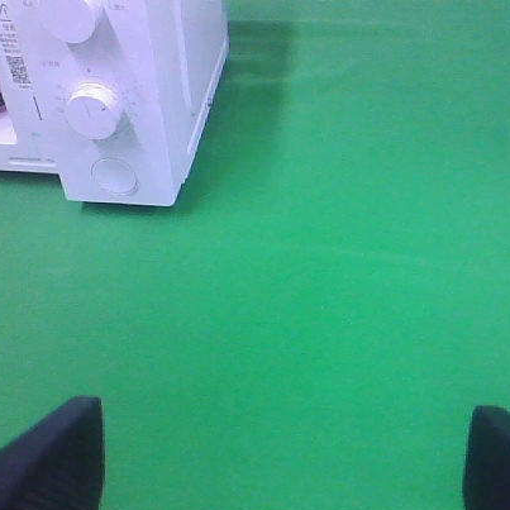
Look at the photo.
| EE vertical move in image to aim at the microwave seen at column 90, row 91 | up |
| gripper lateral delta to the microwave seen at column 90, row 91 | 13.4 centimeters to the left |
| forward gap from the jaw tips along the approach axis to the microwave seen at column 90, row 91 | 36.8 centimeters |
